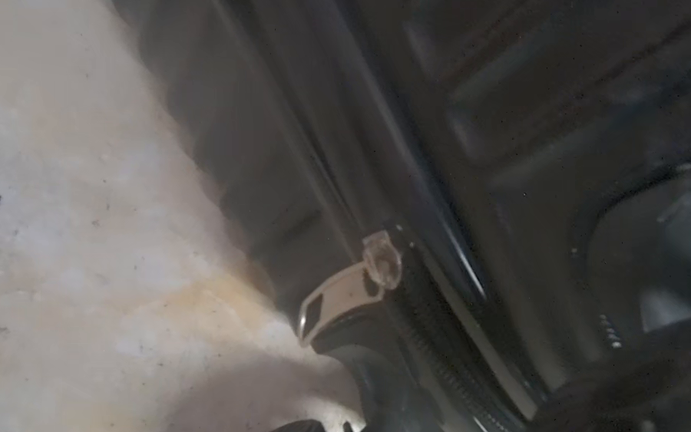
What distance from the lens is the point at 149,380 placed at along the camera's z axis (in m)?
0.195

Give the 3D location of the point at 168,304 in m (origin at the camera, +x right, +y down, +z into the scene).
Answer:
(-0.065, 0.033, 0.208)

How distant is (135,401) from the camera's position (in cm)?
19.1

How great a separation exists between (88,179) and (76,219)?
0.015 meters

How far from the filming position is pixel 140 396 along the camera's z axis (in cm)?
19.2

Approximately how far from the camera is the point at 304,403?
0.220 m

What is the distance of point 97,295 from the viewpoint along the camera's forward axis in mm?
197

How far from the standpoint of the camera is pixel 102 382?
188 mm

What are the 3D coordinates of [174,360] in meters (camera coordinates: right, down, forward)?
(-0.062, 0.051, 0.201)

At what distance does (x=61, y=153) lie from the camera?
208 mm

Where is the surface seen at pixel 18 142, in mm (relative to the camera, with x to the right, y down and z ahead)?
(-108, -21, 203)

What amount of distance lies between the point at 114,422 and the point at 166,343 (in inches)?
1.18

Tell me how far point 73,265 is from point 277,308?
0.242ft

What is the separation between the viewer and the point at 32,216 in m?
0.197

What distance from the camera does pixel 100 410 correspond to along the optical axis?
0.185 m
